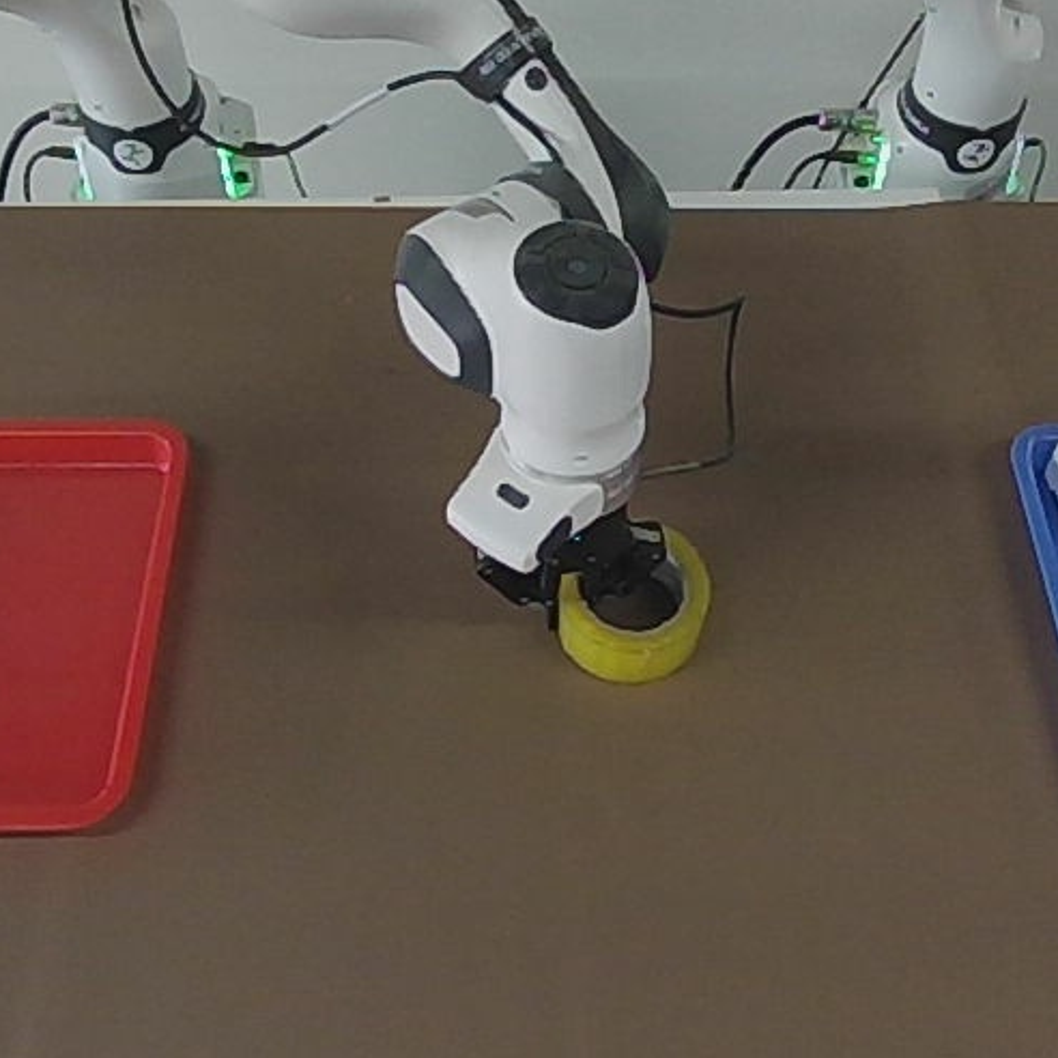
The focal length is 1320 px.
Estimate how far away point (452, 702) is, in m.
0.947
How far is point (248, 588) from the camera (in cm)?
100.0
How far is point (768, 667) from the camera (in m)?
0.968
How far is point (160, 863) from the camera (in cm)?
87.8
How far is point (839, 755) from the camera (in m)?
0.931
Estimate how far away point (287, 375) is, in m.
1.121
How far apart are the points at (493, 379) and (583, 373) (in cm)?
7.7
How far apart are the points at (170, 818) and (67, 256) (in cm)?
55.8
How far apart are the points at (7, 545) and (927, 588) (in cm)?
70.9
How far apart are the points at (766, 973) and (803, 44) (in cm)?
138.9
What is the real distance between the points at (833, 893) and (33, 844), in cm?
53.2
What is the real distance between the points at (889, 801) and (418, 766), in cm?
32.7
